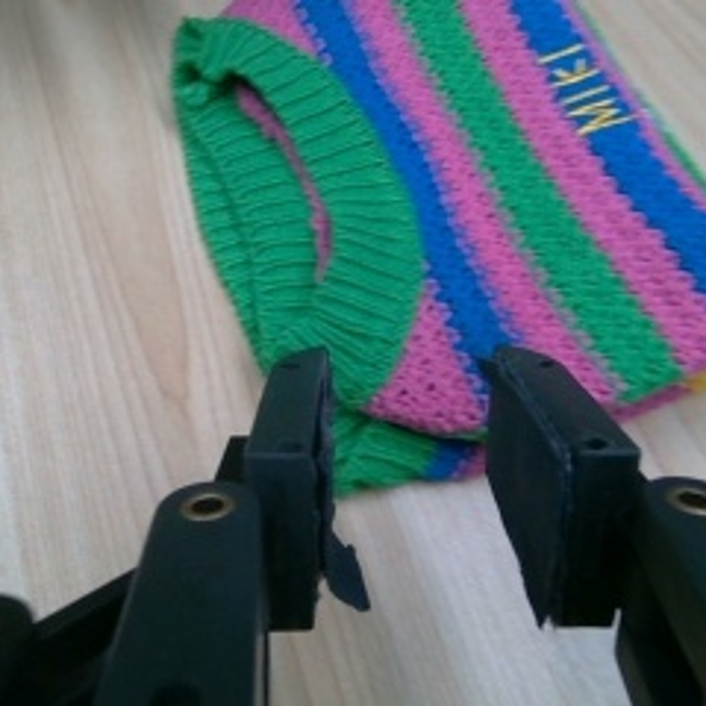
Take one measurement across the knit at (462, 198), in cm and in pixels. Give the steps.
True size ~ 12.1 cm
Endpoints: (224, 284), (662, 127)
Size in the image = sqrt((662 - 224)**2 + (284 - 127)**2) = 465 px
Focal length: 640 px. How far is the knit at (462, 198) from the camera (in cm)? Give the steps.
Distance from the camera = focal length * true size / size in the image = 640 * 12.1 / 465 = 16.7 cm
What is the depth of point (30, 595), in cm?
12.9
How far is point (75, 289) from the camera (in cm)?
15.9
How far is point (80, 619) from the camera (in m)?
0.061
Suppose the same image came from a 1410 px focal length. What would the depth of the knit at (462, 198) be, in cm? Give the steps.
Distance from the camera = focal length * true size / size in the image = 1410 * 12.1 / 465 = 36.7 cm
